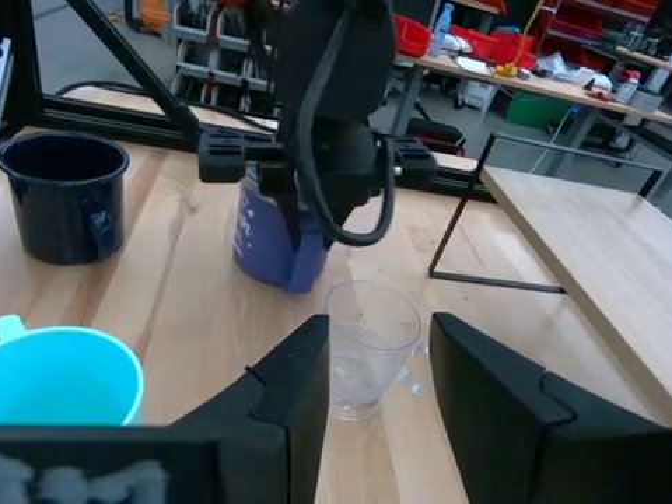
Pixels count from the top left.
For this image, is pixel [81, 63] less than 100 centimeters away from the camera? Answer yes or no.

No.

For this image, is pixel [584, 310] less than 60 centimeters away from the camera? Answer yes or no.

Yes.

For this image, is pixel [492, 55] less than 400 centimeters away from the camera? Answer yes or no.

Yes.

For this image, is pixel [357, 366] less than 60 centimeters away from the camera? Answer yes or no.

Yes.

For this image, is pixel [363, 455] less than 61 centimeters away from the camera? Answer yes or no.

Yes.

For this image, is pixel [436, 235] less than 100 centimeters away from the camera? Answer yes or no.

Yes.

